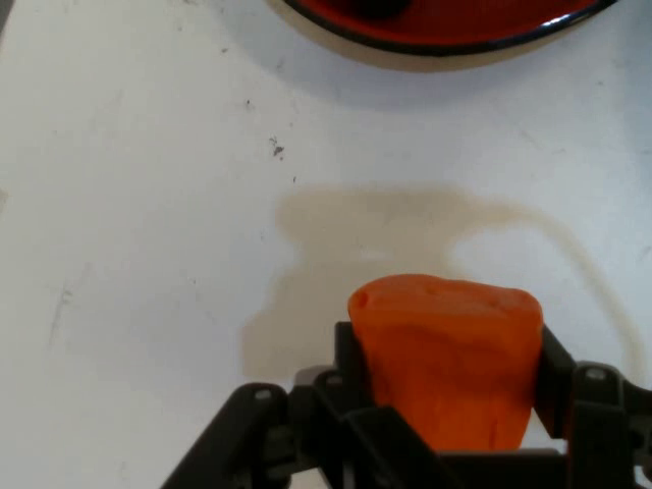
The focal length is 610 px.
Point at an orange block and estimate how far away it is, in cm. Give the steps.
Pixel: (451, 346)
Edges: (365, 353), (535, 377)
Apparent size = sqrt((535 - 365)**2 + (377 - 353)**2) = 172 px
True size ~ 4.4 cm
Depth = focal length * true size / apparent size = 610 * 4.4 / 172 = 15.6 cm
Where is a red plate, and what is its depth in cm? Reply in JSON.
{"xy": [438, 28], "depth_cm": 30.6}
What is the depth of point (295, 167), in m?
0.335
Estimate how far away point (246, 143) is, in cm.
34.1
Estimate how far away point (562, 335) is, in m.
0.302
